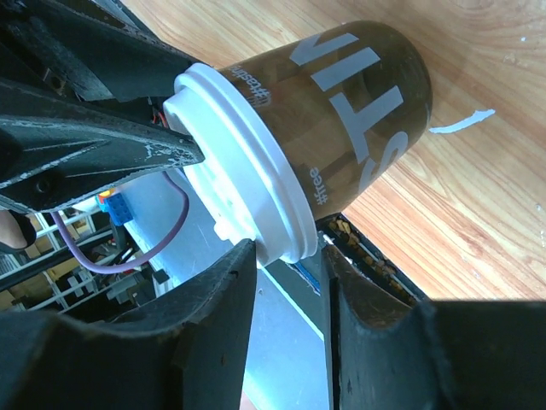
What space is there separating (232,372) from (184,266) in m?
0.58

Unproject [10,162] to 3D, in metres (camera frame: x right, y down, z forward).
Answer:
(-0.105, -0.017, 0.155)

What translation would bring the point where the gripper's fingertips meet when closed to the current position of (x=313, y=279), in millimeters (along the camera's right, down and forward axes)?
(32, 51, 186)

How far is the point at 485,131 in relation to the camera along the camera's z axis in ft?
0.53

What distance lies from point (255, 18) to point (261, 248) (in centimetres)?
18.3

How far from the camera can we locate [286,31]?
231 millimetres

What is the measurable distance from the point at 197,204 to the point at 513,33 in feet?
1.31

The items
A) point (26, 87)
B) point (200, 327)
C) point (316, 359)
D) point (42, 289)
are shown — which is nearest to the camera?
point (200, 327)

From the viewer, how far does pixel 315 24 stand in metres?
0.21

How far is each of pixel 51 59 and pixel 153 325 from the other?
0.504 feet

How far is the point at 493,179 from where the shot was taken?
0.17 metres

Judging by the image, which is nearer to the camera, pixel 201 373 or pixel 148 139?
pixel 201 373

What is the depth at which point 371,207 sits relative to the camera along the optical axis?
0.24m

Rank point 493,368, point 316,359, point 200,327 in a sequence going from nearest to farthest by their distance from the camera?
point 493,368
point 200,327
point 316,359

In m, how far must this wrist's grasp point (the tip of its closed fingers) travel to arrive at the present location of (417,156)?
0.10

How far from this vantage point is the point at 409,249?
0.750ft

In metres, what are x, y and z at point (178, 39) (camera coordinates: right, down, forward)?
(-0.086, -0.152, 0.342)

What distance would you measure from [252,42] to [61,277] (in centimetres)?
422.9

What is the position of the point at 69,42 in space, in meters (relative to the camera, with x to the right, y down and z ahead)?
(-0.084, -0.068, 0.158)

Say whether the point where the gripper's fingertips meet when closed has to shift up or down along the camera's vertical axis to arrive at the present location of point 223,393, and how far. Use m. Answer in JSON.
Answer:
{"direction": "down", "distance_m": 0.031}

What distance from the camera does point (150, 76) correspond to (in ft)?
0.56

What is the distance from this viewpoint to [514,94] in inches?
5.67

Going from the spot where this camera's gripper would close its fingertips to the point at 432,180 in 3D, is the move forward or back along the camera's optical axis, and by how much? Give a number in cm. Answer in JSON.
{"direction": "forward", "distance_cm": 4.4}

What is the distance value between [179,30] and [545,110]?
299mm

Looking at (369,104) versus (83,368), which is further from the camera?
(369,104)

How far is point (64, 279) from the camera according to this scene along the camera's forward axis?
3833 mm
